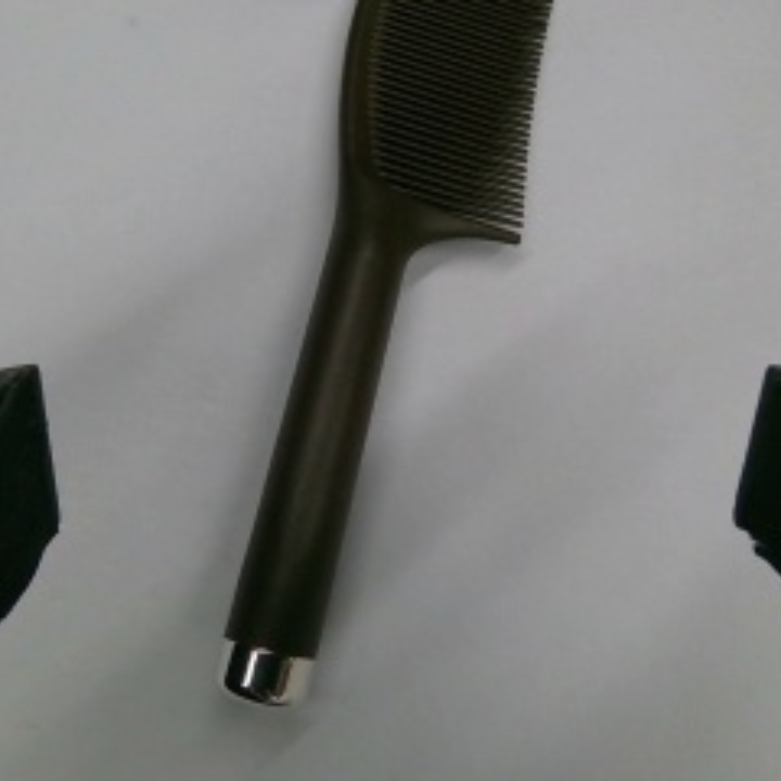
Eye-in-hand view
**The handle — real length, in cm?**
10.6 centimeters

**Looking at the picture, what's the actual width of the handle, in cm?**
1.7 centimeters

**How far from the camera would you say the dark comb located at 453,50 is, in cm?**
18.8 centimeters

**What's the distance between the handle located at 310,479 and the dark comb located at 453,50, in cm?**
12.2 centimeters

